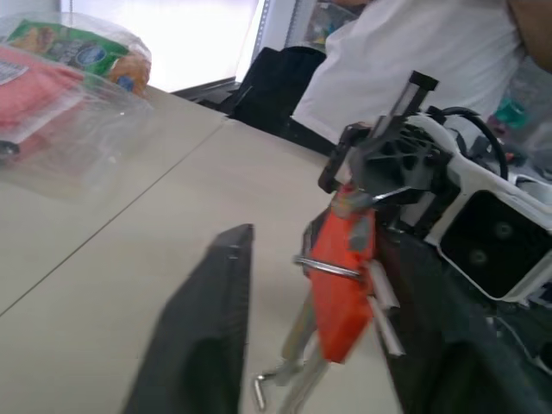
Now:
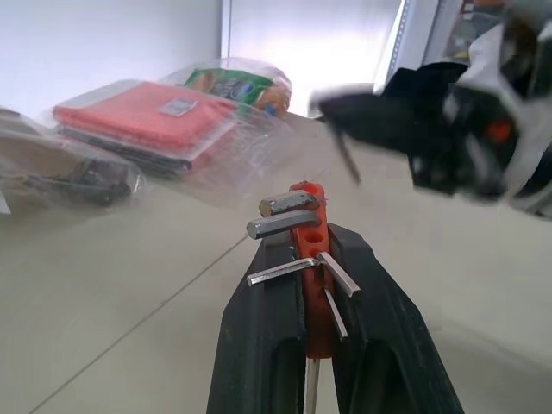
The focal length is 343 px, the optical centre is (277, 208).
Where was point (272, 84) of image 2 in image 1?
[127, 53]
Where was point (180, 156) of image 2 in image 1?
[3, 137]
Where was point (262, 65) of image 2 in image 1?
[115, 27]
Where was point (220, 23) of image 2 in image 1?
out of view
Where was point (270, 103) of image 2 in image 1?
[126, 75]
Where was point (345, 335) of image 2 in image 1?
on the gripper
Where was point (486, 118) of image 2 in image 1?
moved
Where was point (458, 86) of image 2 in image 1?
moved
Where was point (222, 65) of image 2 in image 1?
[62, 21]
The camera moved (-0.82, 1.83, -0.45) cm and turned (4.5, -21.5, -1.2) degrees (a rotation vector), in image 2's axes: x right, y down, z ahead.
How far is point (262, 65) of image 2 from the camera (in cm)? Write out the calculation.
In image 1: (115, 27)
Lens distortion: small
With the camera's turn undone = (115, 27) rotated by (-4.5, 21.5, 1.2) degrees = (260, 73)
Shift in y = 73 - 65 = 8 px, too small to triangulate
Estimated depth ≈ 74.0 cm
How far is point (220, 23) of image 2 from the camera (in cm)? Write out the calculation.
In image 1: out of view, so can't triangulate
Estimated depth ≈ 93.7 cm
